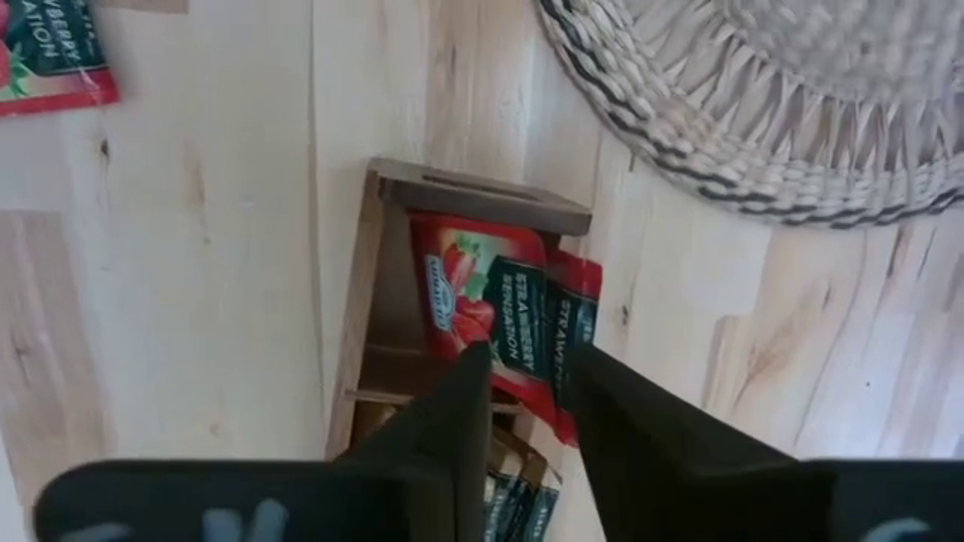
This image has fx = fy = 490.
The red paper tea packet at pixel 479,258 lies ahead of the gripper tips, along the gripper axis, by six centimetres.
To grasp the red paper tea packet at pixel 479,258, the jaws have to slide left.
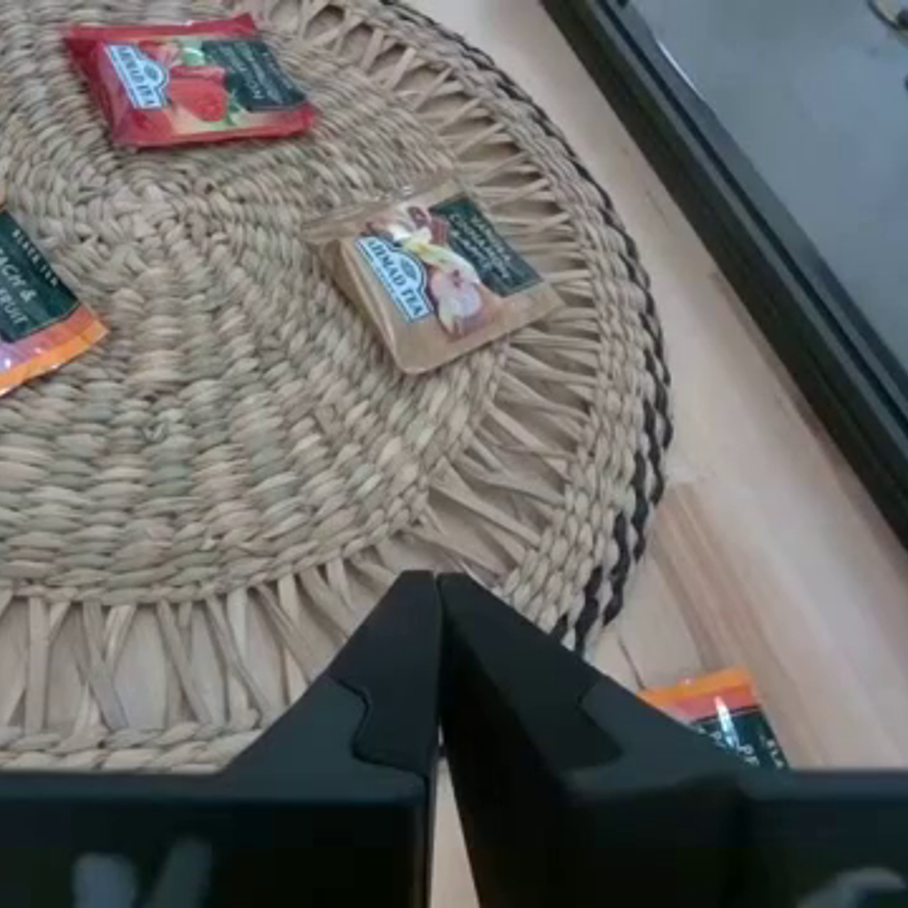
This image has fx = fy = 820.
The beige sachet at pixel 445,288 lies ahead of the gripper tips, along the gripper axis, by eighteen centimetres.
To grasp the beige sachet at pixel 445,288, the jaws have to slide right.
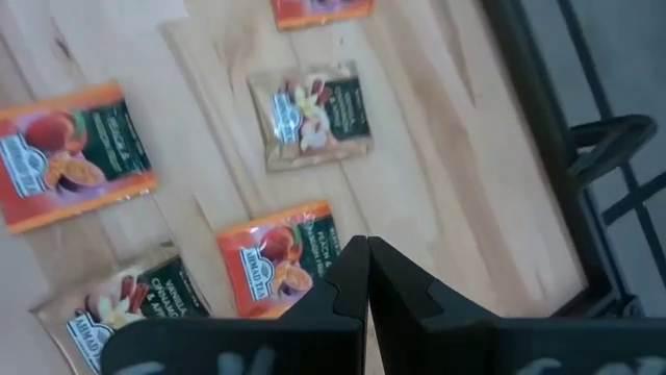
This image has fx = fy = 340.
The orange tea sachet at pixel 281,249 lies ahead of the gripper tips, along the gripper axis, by ten centimetres.
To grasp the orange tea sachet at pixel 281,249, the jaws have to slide left.
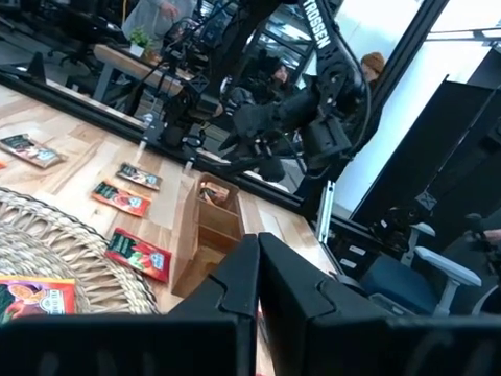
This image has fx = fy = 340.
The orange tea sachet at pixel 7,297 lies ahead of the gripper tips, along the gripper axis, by eleven centimetres.
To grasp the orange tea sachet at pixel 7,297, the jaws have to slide left.
